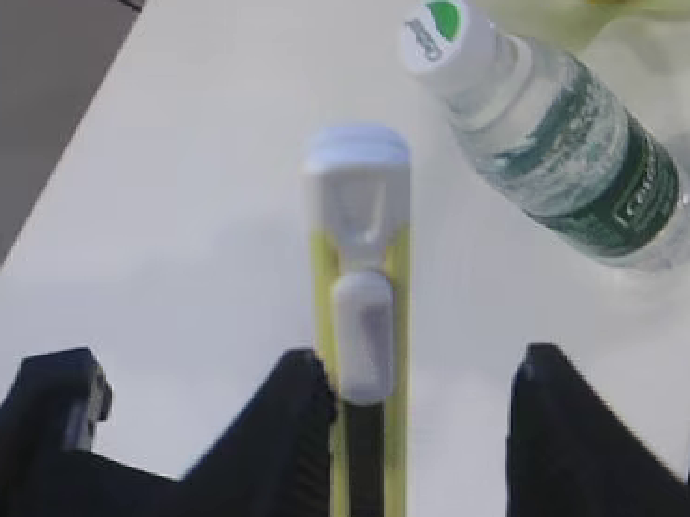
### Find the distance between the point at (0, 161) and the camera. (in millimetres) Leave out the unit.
1236

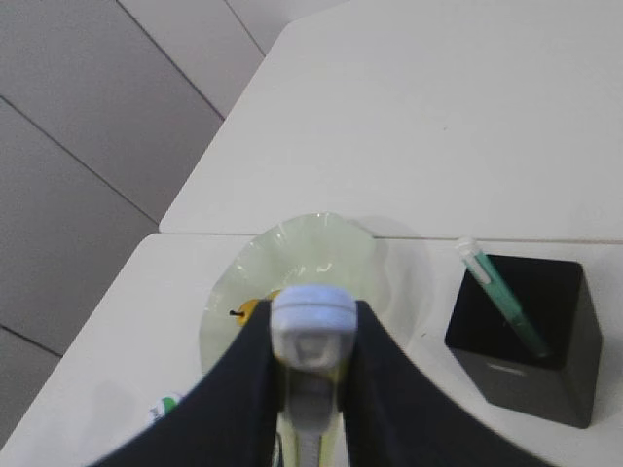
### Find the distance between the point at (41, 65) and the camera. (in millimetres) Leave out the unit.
1158

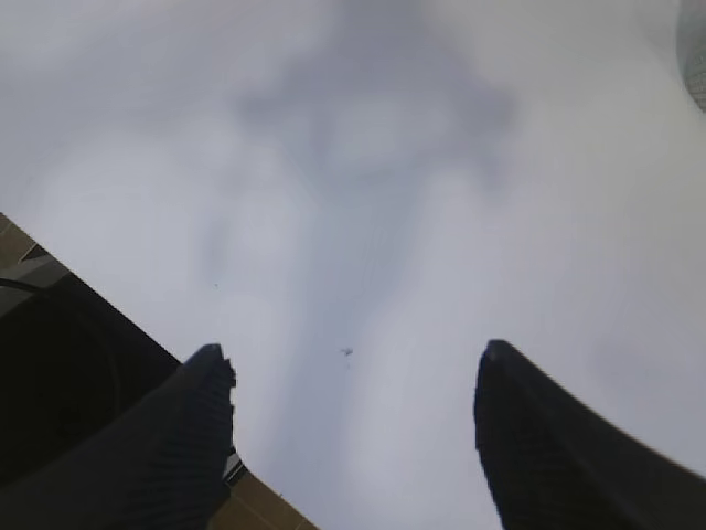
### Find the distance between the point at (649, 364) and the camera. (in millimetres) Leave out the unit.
350

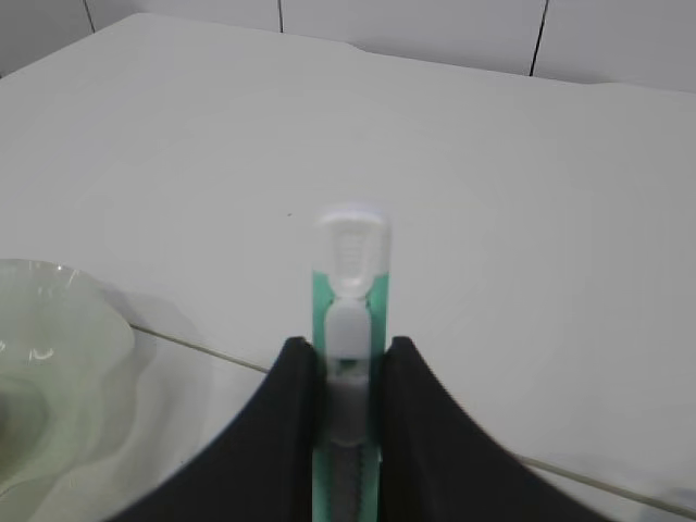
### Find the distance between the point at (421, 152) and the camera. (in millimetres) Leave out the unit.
614

